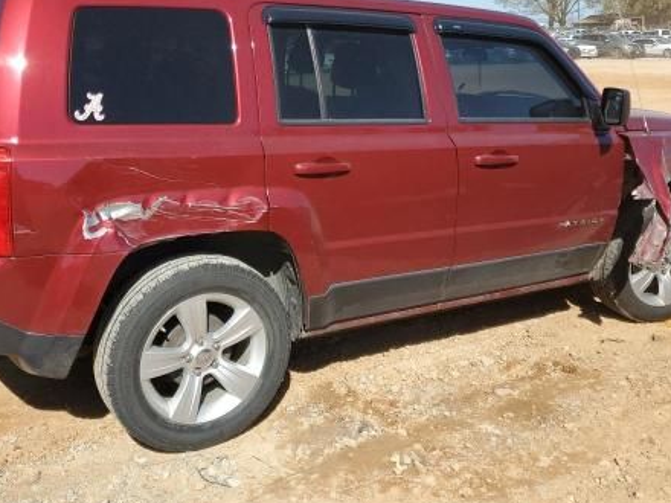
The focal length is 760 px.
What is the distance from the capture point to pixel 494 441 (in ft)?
11.2

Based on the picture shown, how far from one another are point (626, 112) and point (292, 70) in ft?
6.26

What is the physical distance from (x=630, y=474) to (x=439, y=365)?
120 centimetres

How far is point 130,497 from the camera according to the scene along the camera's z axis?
300cm

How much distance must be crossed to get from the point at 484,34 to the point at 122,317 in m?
2.27

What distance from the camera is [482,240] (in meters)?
3.86

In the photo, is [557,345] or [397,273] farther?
[557,345]

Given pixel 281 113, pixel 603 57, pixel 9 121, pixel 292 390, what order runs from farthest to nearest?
pixel 603 57, pixel 292 390, pixel 281 113, pixel 9 121

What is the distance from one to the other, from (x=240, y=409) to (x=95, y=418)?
0.73 metres

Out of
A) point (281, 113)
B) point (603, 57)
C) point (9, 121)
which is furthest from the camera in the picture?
point (603, 57)

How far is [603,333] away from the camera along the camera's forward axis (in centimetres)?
460

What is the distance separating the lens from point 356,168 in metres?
3.36

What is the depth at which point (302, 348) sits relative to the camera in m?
4.36

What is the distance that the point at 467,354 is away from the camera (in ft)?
14.0

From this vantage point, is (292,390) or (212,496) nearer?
(212,496)

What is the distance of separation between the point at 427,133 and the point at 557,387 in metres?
1.46

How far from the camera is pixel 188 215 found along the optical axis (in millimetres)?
3016

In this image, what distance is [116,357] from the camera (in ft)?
9.82

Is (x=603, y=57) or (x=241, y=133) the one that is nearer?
(x=241, y=133)

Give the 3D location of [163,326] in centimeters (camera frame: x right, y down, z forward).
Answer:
(-71, 31, 317)

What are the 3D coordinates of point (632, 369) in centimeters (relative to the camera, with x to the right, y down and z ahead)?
(157, 62, 410)

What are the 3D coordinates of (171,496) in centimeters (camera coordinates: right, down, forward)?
(-63, 94, 301)

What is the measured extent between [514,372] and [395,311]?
0.79 metres
